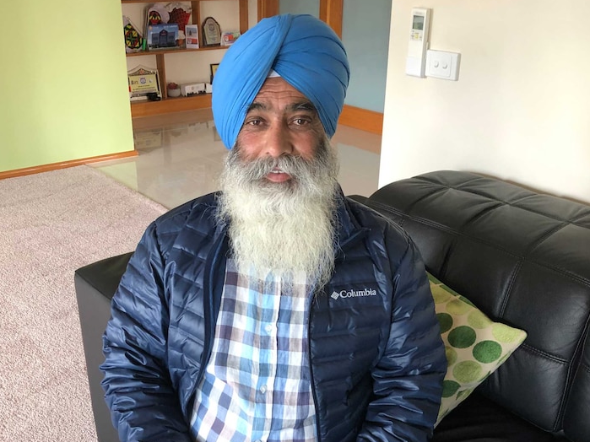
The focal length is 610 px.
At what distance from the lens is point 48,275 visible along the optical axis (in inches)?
109

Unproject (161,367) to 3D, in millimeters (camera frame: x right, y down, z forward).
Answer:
(-271, 297, 1230)

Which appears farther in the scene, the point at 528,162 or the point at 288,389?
the point at 528,162

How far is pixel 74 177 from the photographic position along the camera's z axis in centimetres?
402

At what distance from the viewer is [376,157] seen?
4567 millimetres

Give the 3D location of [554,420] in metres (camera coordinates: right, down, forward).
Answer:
(0.56, 0.43, 1.33)

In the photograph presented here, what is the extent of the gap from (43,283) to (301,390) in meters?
1.91

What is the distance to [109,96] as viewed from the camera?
4298 mm

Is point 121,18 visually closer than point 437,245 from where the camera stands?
No

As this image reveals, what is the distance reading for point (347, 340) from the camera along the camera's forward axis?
1.15 m

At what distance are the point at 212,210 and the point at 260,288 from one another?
20 centimetres

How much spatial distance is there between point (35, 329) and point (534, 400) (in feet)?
6.07

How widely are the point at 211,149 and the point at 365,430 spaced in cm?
377

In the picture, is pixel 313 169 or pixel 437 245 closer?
pixel 313 169

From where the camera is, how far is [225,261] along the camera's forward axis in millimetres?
1204

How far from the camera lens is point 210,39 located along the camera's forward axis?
586 cm

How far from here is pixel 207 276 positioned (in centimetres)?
117

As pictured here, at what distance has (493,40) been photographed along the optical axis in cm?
190

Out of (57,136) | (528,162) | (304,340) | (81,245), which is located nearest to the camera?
(304,340)

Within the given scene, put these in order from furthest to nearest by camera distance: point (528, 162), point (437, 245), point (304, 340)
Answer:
point (528, 162), point (437, 245), point (304, 340)

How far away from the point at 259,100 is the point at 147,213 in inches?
95.9

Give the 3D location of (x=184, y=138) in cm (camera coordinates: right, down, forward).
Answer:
(-91, -68, 499)

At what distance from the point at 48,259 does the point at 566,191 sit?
90.0 inches
